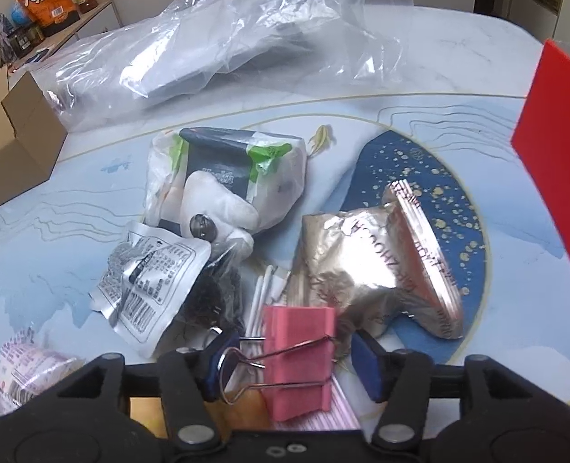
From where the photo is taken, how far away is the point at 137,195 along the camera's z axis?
268 mm

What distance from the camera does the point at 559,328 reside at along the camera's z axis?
15.5cm

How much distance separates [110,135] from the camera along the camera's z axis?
333 mm

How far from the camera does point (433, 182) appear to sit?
0.232 m

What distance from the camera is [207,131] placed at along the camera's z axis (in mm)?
205

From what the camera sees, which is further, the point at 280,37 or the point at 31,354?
the point at 280,37

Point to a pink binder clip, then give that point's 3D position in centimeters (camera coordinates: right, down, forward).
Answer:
(300, 356), at (0.6, 5.0, 13.1)

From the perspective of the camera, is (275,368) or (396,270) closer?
(275,368)

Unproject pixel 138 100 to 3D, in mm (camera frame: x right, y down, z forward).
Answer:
(-155, -140, 317)

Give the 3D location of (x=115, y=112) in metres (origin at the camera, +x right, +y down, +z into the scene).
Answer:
(-0.192, -0.137, 0.334)

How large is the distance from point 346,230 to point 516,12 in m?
3.128

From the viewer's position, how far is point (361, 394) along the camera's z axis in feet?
0.517

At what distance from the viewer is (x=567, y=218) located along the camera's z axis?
7.06 inches

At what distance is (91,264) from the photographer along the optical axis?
0.234 m

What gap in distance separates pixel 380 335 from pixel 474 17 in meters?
0.572

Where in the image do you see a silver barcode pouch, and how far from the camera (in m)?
(146,283), 0.171 m

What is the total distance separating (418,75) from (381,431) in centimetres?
35.8

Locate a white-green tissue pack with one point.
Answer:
[232, 165]

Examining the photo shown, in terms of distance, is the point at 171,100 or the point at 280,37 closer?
the point at 280,37

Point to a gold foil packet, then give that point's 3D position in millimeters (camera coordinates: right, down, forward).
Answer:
(364, 265), at (38, 16, 159)

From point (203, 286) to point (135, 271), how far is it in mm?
42
